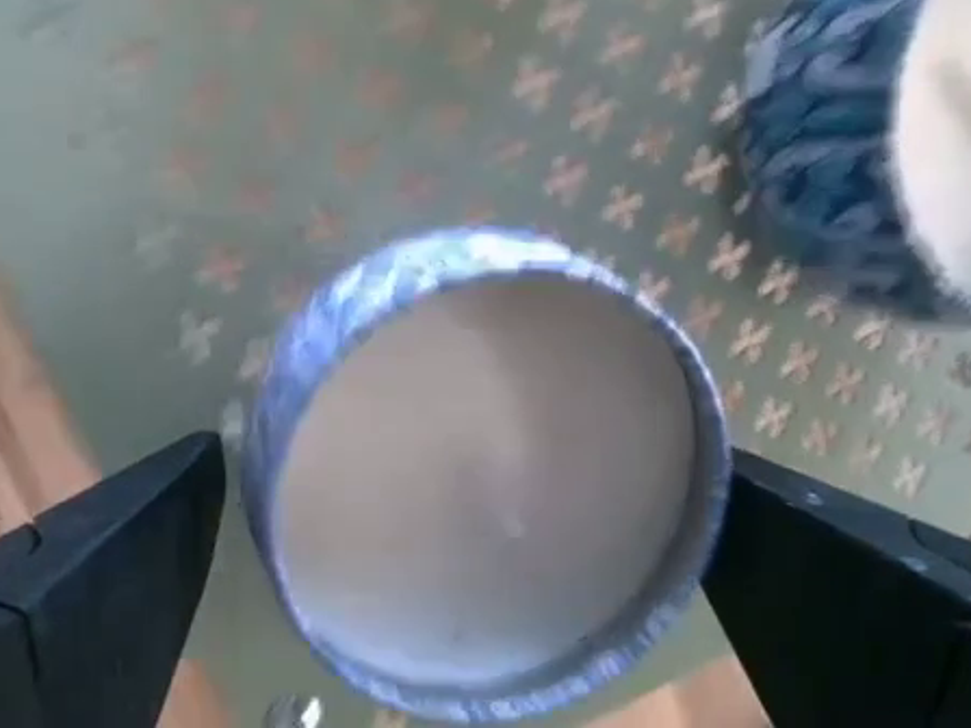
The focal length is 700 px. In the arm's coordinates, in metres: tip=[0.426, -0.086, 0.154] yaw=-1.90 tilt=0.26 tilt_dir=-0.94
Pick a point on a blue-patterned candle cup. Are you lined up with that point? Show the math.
Blue-patterned candle cup: pixel (488, 453)
Spot straight below the gripper: (462, 459)
Gap right in the picture ≈ -0.003 m
Gap up in the picture ≈ 0.009 m
Picture right, in the arm's axes = (cos(yaw), sin(yaw)) = (cos(-1.90), sin(-1.90)) = (-0.323, -0.946)
Picture up, in the arm's axes = (-sin(yaw), cos(yaw)) = (0.946, -0.323)
Move = gap right · picture right + gap up · picture up = -0.003 · (-0.323, -0.946) + 0.009 · (0.946, -0.323) = (0.009, 0.000) m
Target = tip + move = (0.426, -0.086) + (0.009, 0.000) = (0.435, -0.086) m
Length of the move = √(0.009² + 0.000²) = 0.009 m
Lined up (within 0.02 m)? 0.009 < 0.02, so yes
